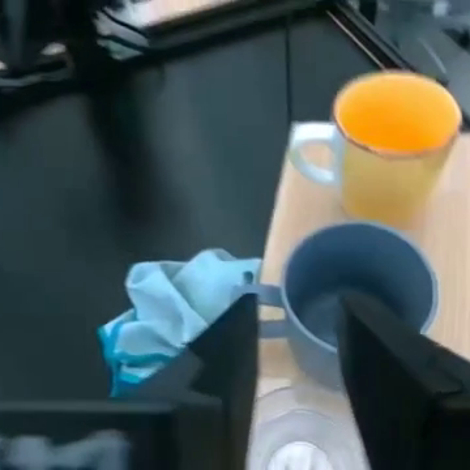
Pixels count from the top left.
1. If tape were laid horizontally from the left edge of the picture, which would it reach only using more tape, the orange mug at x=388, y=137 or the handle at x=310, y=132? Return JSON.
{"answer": "the orange mug"}
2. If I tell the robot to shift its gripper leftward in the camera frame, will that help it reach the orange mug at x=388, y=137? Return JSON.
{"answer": "no"}
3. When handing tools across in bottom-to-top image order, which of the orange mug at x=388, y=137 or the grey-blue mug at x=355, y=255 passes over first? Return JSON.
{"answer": "the grey-blue mug"}
